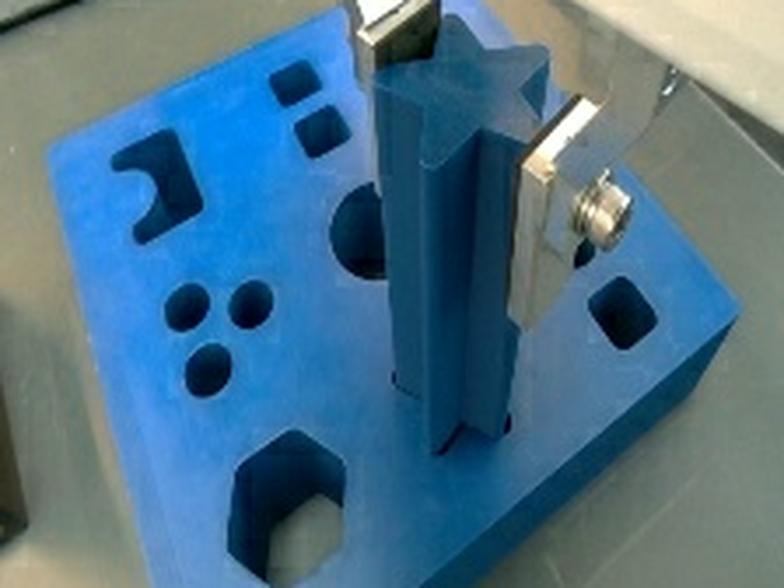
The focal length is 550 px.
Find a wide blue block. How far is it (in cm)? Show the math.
Position in the image: (218, 229)
Endpoints: (112, 115), (497, 559)
Size in pixels = sqrt((497 - 112)^2 + (559 - 115)^2) = 588 px
Real size ≈ 24.4 cm
Depth = focal length * real size / size in pixels = 550 * 24.4 / 588 = 22.8 cm
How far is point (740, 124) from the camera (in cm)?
33.8
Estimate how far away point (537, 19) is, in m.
0.381
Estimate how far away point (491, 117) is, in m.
0.117
